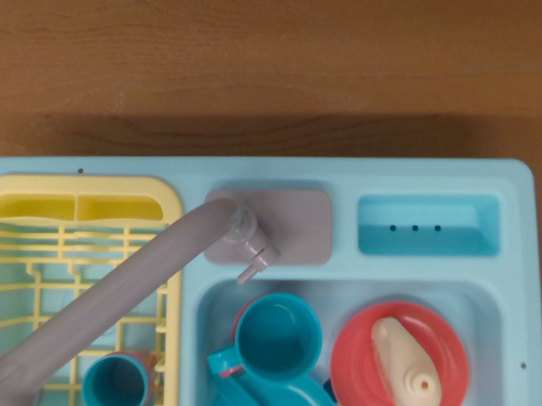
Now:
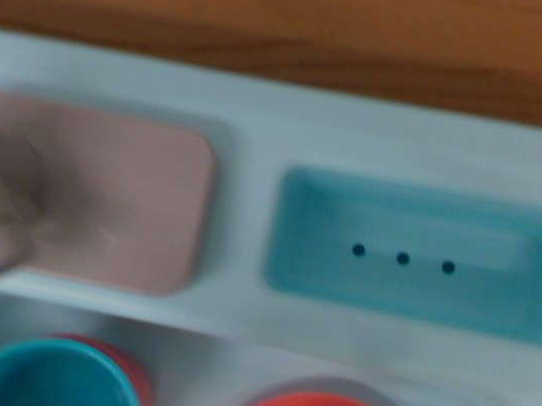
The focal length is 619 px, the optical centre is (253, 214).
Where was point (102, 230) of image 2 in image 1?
[290, 242]
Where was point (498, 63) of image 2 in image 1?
[442, 109]
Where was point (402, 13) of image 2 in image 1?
[384, 90]
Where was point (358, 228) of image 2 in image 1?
[390, 217]
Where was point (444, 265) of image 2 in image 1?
[435, 227]
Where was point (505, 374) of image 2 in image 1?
[472, 270]
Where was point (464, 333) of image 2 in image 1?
[451, 256]
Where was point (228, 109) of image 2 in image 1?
[327, 176]
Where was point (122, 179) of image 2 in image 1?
[294, 219]
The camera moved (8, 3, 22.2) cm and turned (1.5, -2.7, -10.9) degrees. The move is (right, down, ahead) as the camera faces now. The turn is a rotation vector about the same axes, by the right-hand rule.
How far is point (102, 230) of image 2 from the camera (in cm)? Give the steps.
Match in image 1: (290, 242)
Lens distortion: small
With the camera's turn undone = (290, 242) rotated by (-1.5, 2.7, 10.9) degrees = (312, 268)
Disparity in x = 312 − 102 = 210 px
Pixels from centre = 312 − 253 = 59 px
Depth = (focal length × move right − pixels from centre × move ahead) / disparity = (619 × 8 − 59 × 22.2) / 210 = (4952 − 1309.8) / 210 = 3642.2 / 210 = 17.3 cm
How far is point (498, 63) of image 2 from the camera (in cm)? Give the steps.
Match in image 1: (442, 109)
Lens distortion: small
With the camera's turn undone = (442, 109) rotated by (-1.5, 2.7, 10.9) degrees = (489, 165)
Disparity in y = 165 − 63 = 102 px
Pixels from centre = 165 − 214 = -49 px
Depth = (focal length × move down − pixels from centre × move ahead) / disparity = (619 × 3 − (-49) × 22.2) / 102 = (1857 − (-1087.8)) / 102 = 2944.8 / 102 = 28.9 cm
